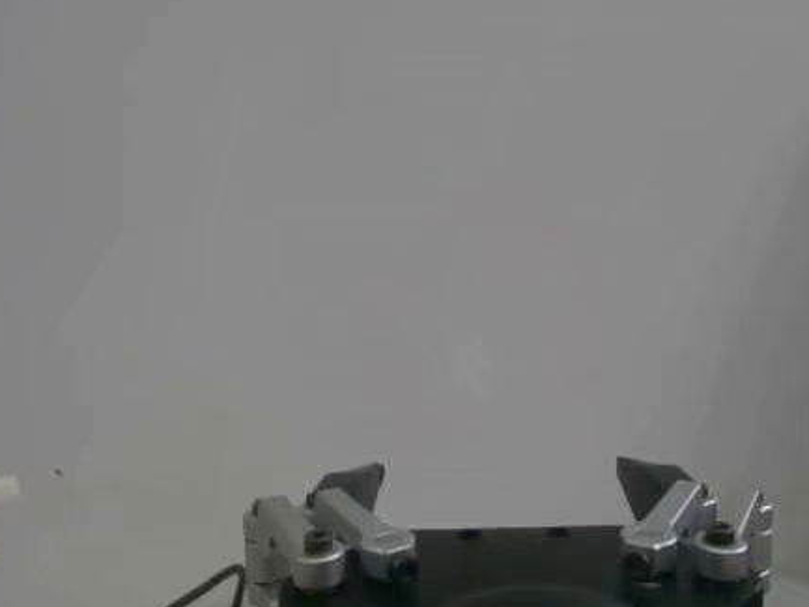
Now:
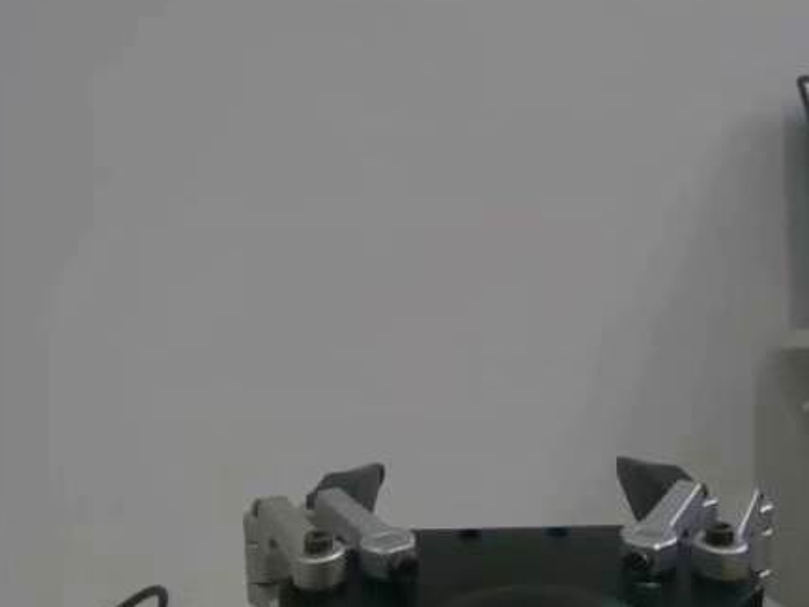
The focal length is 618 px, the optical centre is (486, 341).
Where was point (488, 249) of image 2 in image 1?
[565, 244]
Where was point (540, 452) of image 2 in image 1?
[612, 451]
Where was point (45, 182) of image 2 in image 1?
[142, 175]
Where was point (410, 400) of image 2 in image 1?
[483, 394]
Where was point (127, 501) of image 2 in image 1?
[212, 483]
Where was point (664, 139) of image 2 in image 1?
[749, 132]
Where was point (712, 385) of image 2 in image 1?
[793, 388]
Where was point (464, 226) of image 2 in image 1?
[541, 221]
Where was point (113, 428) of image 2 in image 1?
[199, 413]
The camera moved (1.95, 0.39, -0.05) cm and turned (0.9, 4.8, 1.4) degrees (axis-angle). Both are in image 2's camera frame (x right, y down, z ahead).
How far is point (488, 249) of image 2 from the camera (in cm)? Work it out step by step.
Match in image 1: (565, 244)
Lens distortion: small
With the camera's turn undone = (565, 244) rotated by (-0.9, -4.8, -1.4) degrees = (510, 253)
Disparity in x = 510 - 488 = 22 px
Pixels from centre = 510 - 486 = 24 px
Depth = (focal length * move right - pixels from centre * move ahead) / disparity = (618 * 1.95 - 24 * (-0.05)) / 22 = (1205.1 - (-1.2)) / 22 = 1206.3 / 22 = 54.8 cm
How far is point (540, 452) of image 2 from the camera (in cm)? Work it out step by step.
Match in image 1: (612, 451)
Lens distortion: small
With the camera's turn undone = (612, 451) rotated by (-0.9, -4.8, -1.4) degrees = (562, 457)
Disparity in x = 562 - 540 = 22 px
Pixels from centre = 562 - 486 = 76 px
Depth = (focal length * move right - pixels from centre * move ahead) / disparity = (618 * 1.95 - 76 * (-0.05)) / 22 = (1205.1 - (-3.8)) / 22 = 1208.9 / 22 = 55.0 cm
